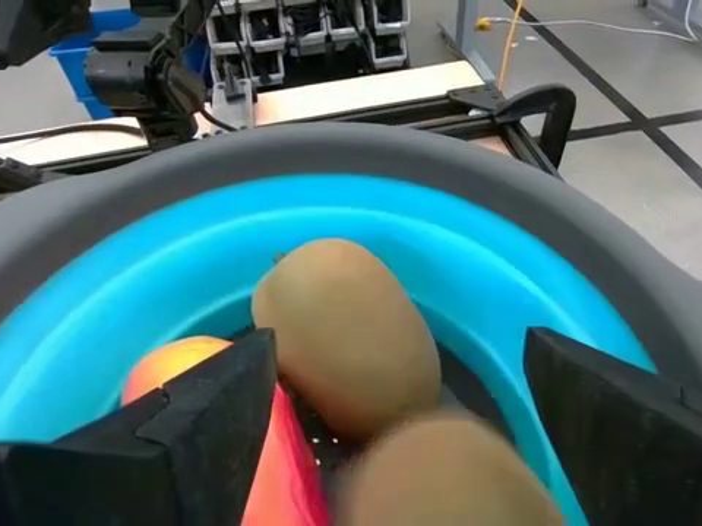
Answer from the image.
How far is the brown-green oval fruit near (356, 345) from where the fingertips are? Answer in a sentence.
Right now, the brown-green oval fruit near (356, 345) is 1.1 inches from the gripper tips.
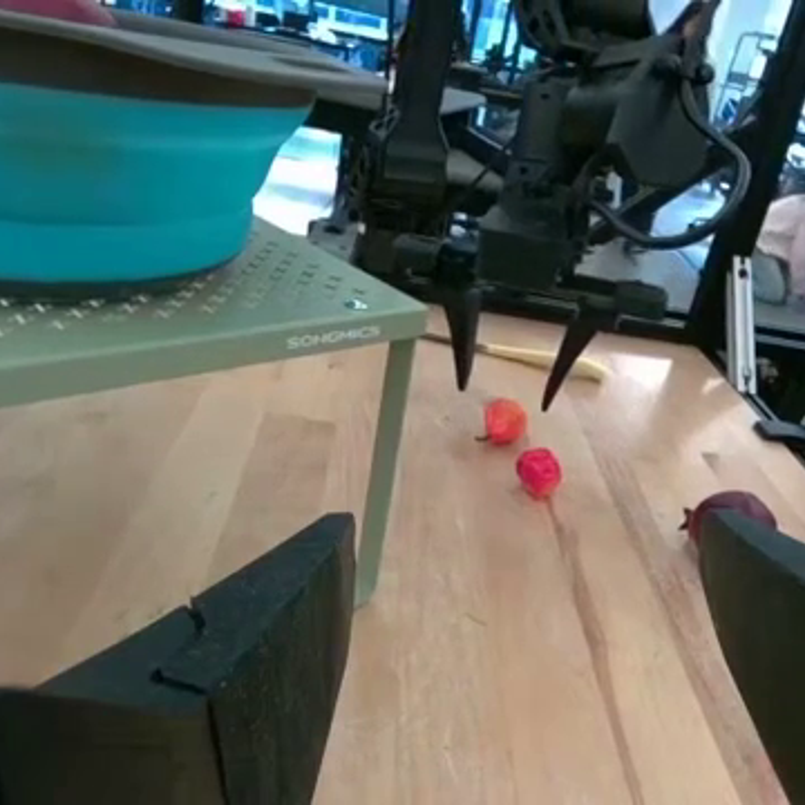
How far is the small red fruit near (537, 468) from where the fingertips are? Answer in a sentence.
Right now, the small red fruit near (537, 468) is 14.0 inches from the gripper tips.
